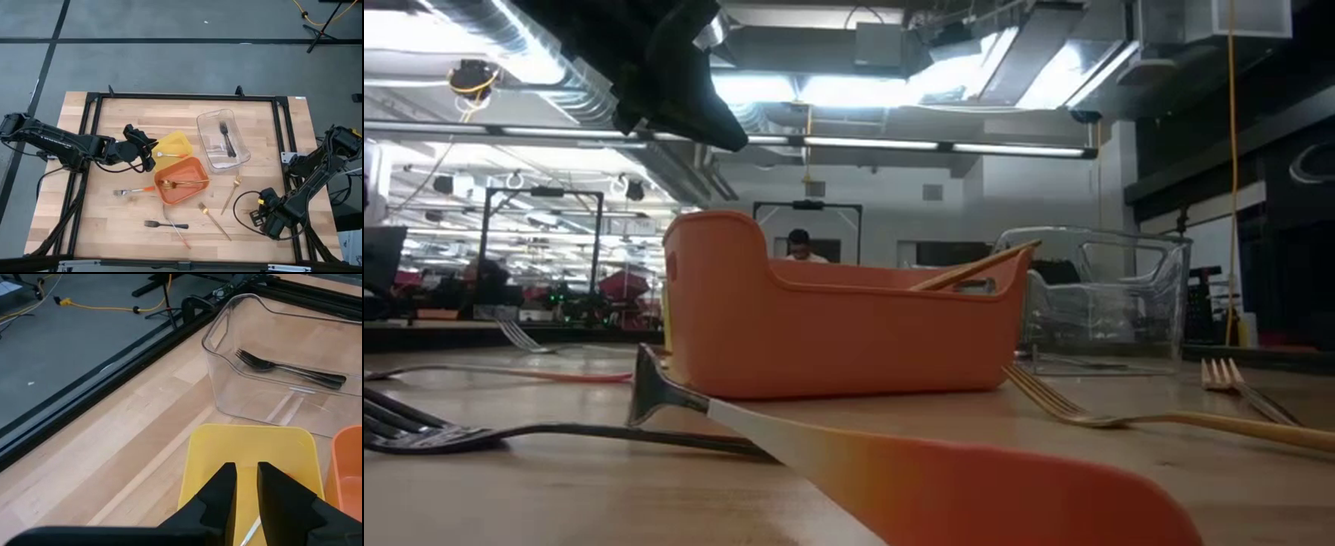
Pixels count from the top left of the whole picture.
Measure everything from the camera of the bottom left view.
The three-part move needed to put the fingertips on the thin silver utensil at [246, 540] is 16 millimeters right, 148 millimeters down and 121 millimeters forward.
